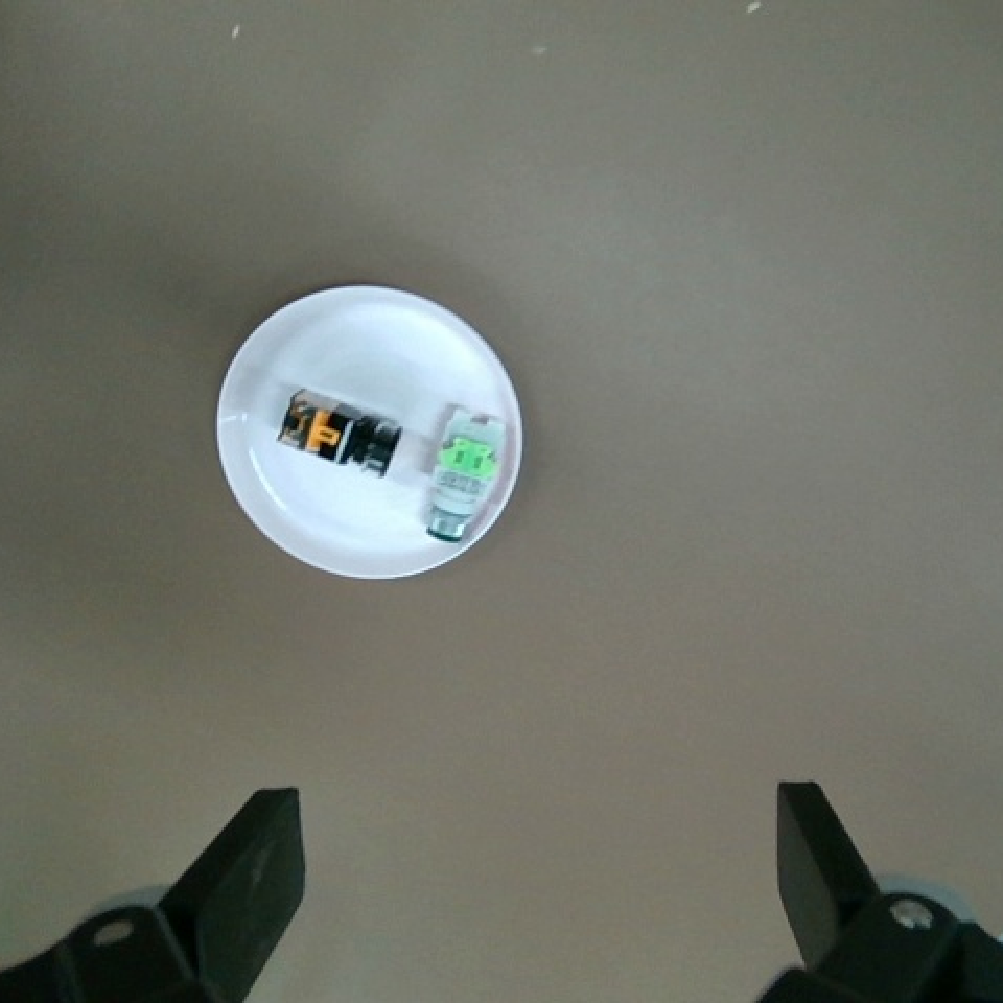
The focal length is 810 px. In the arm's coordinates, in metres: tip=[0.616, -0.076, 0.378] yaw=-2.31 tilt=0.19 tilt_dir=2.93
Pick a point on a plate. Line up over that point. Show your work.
Plate: pixel (381, 350)
Where the gripper would land: (513, 441)
Error right in the image ≈ -0.079 m
Error up in the image ≈ 0.058 m
Image right, in the arm's axes = (cos(yaw), sin(yaw)) = (cos(-2.31), sin(-2.31)) = (-0.674, -0.739)
Image up, in the arm's axes = (-sin(yaw), cos(yaw)) = (0.739, -0.674)
Move = error right * image right + error up * image up = -0.079 * (-0.674, -0.739) + 0.058 * (0.739, -0.674) = (0.096, 0.019) m
Target = tip + move = (0.616, -0.076) + (0.096, 0.019) = (0.712, -0.057) m
Distance to move = sqrt(0.096^2 + 0.019^2) = 0.098 m
Lined up before moving (within 0.02 m)? 0.098 >= 0.02, so no
